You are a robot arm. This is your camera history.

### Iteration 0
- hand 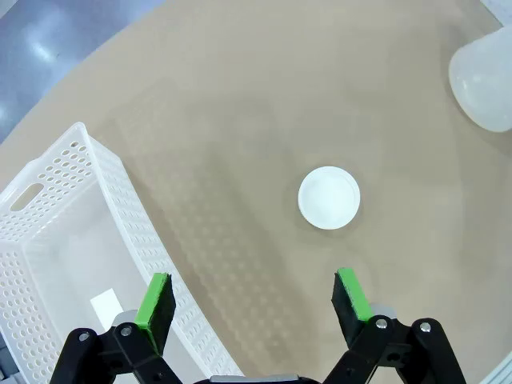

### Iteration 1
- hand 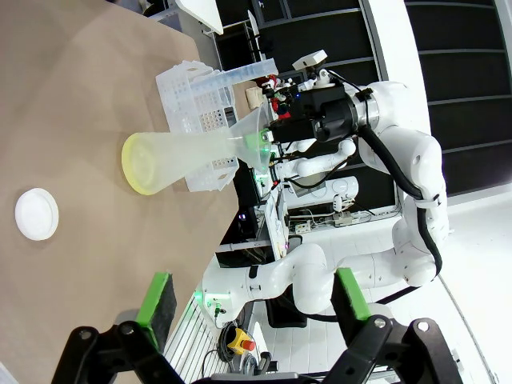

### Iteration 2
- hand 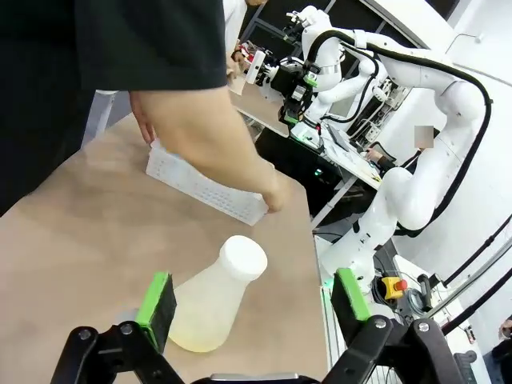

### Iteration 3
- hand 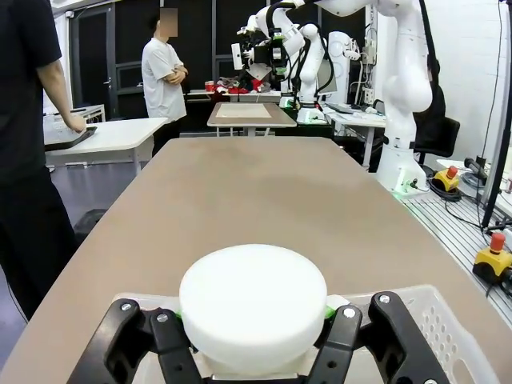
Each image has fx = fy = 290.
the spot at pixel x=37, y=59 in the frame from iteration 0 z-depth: 1.393 m
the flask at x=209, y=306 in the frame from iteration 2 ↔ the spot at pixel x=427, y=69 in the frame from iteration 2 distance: 0.700 m
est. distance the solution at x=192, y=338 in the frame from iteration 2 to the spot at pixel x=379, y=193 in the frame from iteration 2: 0.701 m
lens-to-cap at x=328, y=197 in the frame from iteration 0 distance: 0.241 m
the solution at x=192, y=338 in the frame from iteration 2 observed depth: 0.338 m
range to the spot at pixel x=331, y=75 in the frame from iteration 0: 0.262 m
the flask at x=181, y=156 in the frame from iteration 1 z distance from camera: 0.408 m
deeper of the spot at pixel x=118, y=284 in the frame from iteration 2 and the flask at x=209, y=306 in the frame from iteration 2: the spot at pixel x=118, y=284 in the frame from iteration 2
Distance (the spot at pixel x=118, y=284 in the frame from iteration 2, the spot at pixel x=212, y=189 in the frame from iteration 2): 0.288 m
